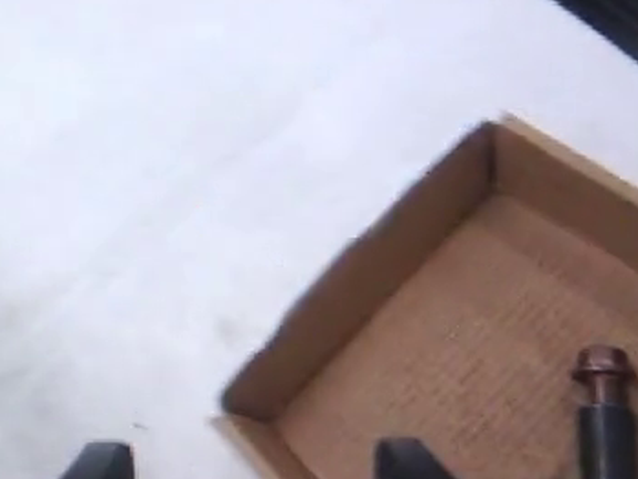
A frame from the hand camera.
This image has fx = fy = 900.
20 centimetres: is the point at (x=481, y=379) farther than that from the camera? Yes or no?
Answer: Yes
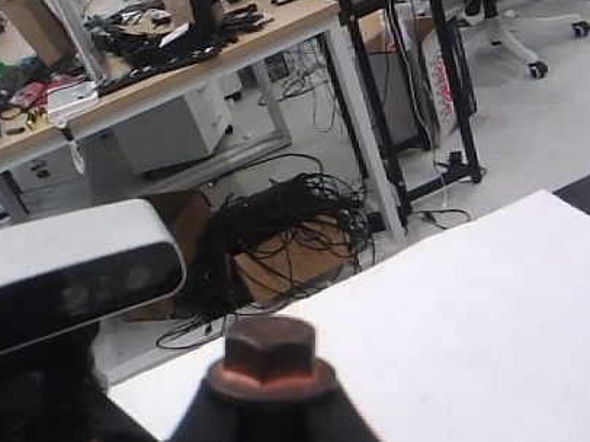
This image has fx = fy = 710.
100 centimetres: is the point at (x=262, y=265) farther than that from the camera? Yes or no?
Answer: Yes
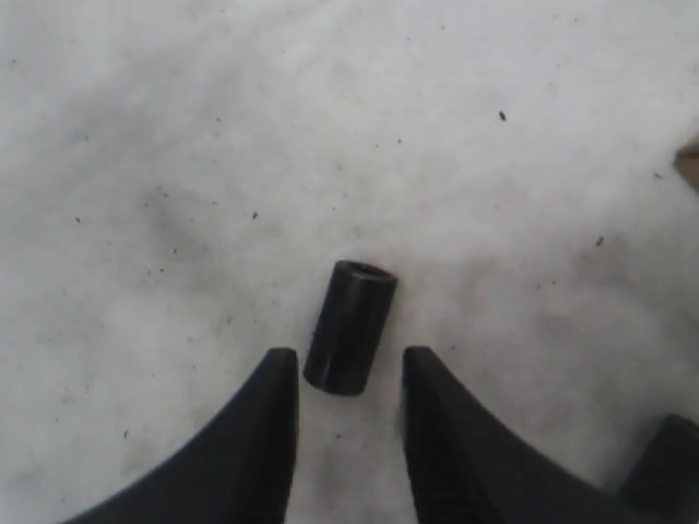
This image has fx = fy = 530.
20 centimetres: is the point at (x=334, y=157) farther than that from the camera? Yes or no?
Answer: No
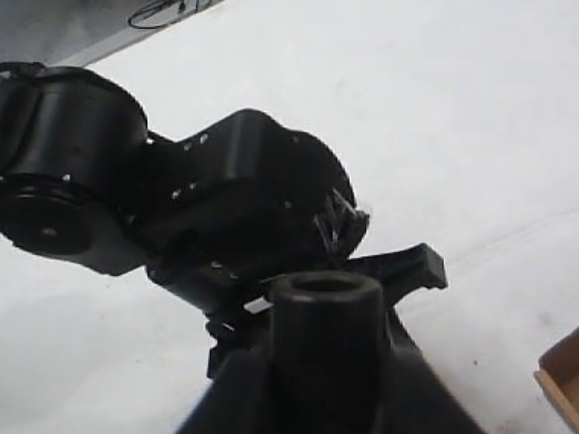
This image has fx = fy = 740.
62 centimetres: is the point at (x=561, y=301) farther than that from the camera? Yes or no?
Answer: No
